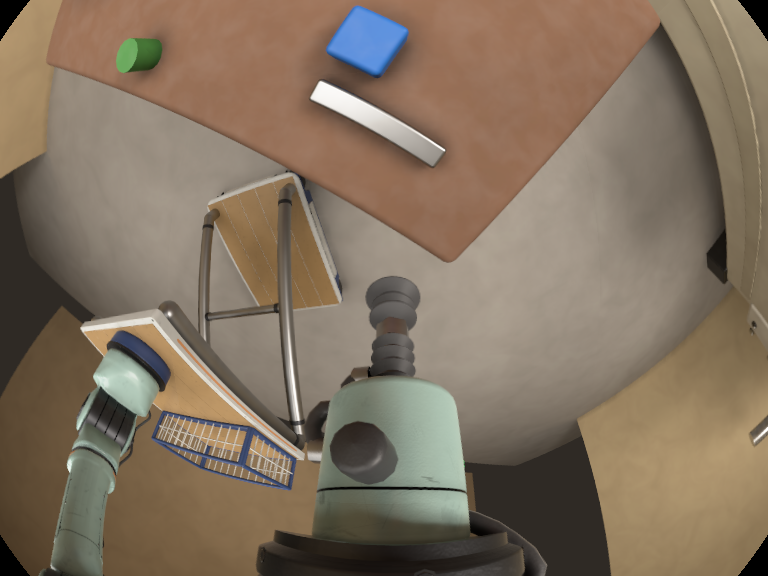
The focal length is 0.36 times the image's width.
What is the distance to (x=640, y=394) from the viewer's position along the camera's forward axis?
7.288 feet

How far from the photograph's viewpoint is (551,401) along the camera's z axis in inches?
97.40

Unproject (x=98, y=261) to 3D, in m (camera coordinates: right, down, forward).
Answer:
(-2.484, -0.231, 1.457)

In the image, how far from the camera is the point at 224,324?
1.81 metres

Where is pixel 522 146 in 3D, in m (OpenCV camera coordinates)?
(0.208, -0.213, 0.339)

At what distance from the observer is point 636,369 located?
2203 mm

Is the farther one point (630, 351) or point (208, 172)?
point (630, 351)

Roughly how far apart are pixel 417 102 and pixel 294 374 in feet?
2.77

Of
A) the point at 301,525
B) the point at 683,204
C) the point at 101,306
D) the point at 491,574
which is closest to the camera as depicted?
the point at 491,574

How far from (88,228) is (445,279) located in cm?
277.1

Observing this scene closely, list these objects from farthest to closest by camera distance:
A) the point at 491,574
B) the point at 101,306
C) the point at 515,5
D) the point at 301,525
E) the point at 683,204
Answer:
the point at 301,525 → the point at 101,306 → the point at 683,204 → the point at 515,5 → the point at 491,574

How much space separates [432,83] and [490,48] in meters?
0.10

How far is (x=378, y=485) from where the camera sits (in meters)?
0.05

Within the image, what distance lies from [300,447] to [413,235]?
2.545 ft

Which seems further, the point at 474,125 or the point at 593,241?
the point at 593,241

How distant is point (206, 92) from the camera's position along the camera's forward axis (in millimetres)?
286

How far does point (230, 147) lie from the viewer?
1041 millimetres

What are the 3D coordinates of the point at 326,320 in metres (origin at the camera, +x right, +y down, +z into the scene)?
(-0.367, 0.208, 1.724)

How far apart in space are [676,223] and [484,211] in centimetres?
203.6

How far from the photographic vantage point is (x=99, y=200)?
1126 mm

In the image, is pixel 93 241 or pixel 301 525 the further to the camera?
pixel 301 525

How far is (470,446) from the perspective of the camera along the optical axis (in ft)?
10.69

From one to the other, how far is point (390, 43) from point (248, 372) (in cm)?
255.3
